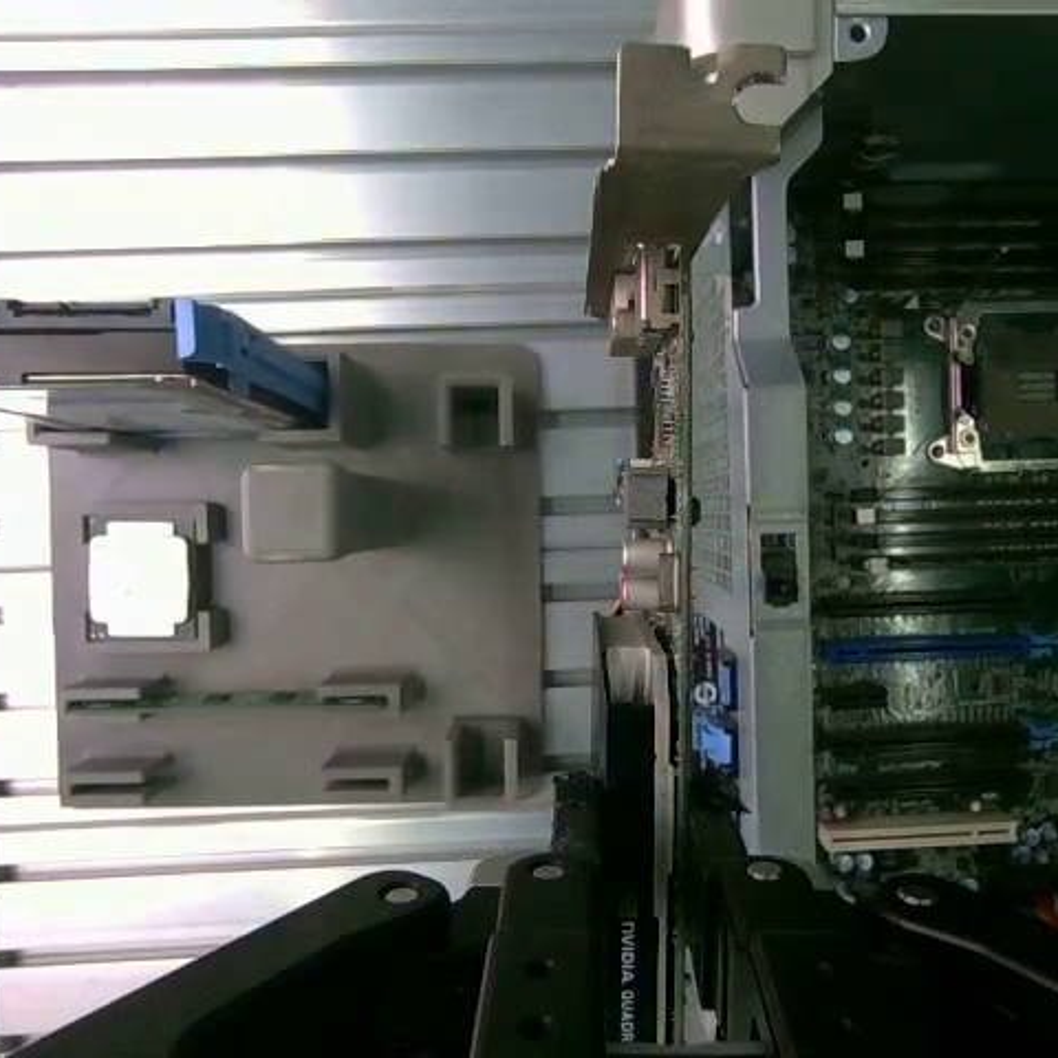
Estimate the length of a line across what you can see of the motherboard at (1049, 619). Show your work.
Actual size ≈ 30.6 cm
Opposite edges: (1049, 186), (1049, 865)
Apparent size = 865 - 186 = 679 px
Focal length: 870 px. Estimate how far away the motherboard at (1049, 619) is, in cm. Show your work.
Depth = focal length · actual size / apparent size = 870 · 30.6 / 679 = 39.2 cm
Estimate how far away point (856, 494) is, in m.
0.381
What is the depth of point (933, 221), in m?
0.382
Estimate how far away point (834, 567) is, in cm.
38.7
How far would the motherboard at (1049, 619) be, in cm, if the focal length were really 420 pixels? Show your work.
Depth = focal length · actual size / apparent size = 420 · 30.6 / 679 = 18.9 cm
